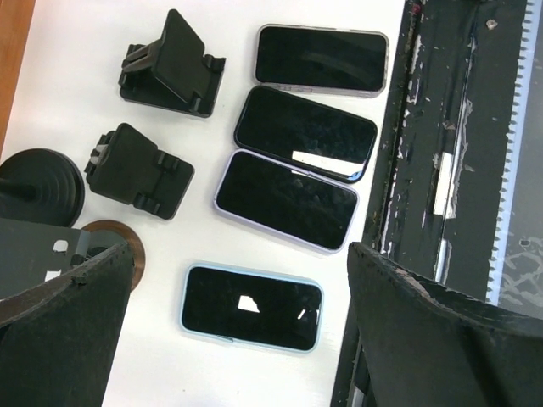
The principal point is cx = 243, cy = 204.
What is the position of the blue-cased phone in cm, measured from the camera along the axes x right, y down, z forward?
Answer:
0.9, 9.7, 39.3
